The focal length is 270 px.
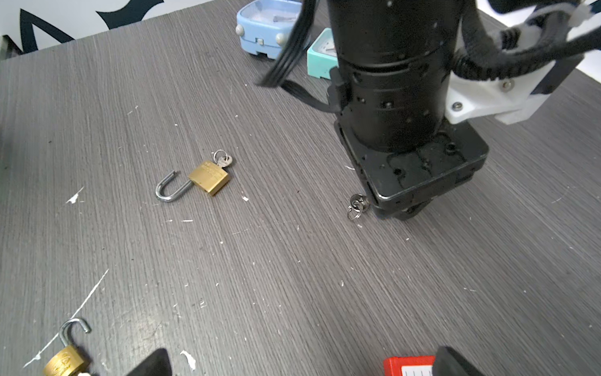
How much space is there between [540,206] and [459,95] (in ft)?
0.586

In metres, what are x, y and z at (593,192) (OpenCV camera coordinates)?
(0.282, 0.005, 0.255)

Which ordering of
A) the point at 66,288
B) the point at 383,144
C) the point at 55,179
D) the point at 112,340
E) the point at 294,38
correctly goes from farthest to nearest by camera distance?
1. the point at 55,179
2. the point at 66,288
3. the point at 112,340
4. the point at 383,144
5. the point at 294,38

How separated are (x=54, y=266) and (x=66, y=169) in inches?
4.44

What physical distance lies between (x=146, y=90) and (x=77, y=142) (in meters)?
0.103

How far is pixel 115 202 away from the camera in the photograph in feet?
0.911

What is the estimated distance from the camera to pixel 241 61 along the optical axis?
0.403 meters

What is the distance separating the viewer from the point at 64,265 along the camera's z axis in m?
0.243

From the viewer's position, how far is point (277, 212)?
26.0 centimetres

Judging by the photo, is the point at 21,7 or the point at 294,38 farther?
the point at 21,7

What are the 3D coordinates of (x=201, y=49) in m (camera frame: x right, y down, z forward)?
(-0.150, -0.195, 0.426)

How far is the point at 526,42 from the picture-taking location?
138 millimetres

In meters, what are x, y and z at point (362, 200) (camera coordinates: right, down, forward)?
(0.059, 0.013, 0.261)

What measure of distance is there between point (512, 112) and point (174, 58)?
0.423 m

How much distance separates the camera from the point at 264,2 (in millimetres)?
408

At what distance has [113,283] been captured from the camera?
0.231 meters

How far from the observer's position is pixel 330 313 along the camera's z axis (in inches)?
8.13

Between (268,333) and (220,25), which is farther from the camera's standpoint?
(220,25)

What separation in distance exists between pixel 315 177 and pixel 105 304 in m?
0.211

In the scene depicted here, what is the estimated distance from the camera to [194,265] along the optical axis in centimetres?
23.5

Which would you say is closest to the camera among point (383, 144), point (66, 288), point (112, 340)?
point (383, 144)

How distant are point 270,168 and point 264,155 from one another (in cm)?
1.9

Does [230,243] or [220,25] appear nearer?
[230,243]
